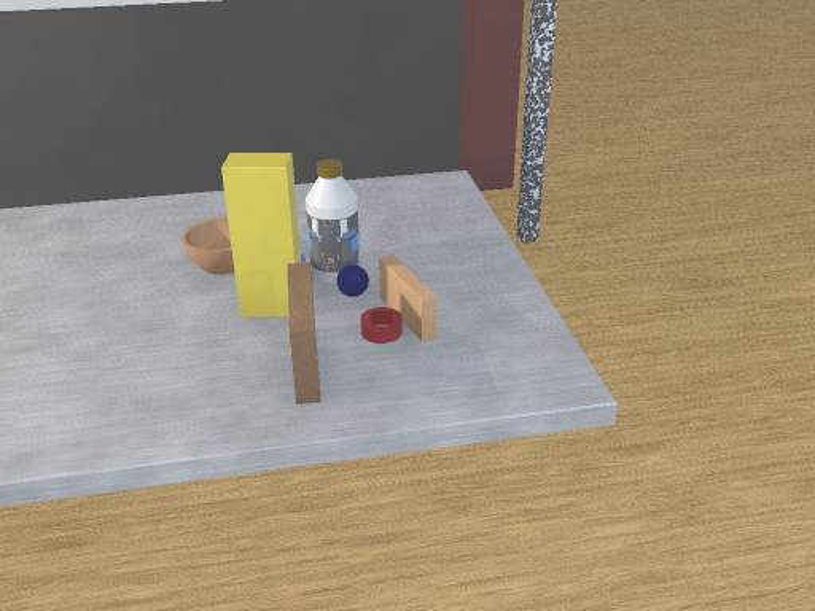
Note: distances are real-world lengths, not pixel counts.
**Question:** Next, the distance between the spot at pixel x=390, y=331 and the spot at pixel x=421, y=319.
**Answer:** 3.8 centimeters

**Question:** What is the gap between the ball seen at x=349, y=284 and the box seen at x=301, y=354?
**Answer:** 6.9 centimeters

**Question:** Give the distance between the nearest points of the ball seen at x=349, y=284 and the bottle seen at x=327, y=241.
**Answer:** 1.5 centimeters

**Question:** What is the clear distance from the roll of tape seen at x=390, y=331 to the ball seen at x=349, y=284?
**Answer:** 4.8 centimeters

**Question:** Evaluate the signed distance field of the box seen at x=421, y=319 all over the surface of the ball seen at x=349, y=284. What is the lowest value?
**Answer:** 1.4 centimeters

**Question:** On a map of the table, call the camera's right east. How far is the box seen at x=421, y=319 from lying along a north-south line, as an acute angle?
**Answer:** 26°

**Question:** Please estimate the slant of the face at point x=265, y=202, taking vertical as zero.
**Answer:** 0°

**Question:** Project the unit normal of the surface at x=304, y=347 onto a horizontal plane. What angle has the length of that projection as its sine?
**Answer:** 90°

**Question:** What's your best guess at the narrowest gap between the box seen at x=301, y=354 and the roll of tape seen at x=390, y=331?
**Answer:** 5.2 centimeters

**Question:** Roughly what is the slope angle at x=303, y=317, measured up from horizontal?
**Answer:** 0°

